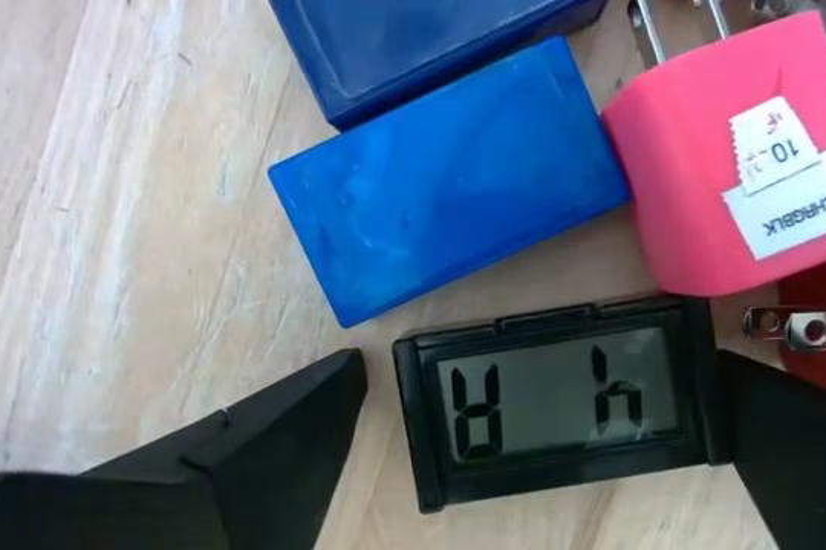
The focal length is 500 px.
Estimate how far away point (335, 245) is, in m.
0.088
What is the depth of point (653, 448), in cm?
9.1
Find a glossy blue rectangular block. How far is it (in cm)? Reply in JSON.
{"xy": [452, 174], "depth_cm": 8.8}
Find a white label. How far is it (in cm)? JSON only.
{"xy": [742, 153], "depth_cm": 7.1}
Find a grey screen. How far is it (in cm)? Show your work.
Position in the image: (563, 401)
Edge pixels: (406, 425), (717, 372)
Span in the image = √((717 - 406)² + (425 - 372)²) = 315 px
Real span ≈ 5.8 cm
Distance from the camera = focal length × real span / span in the image = 500 × 5.8 / 315 = 9.2 cm
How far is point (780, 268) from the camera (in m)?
0.071
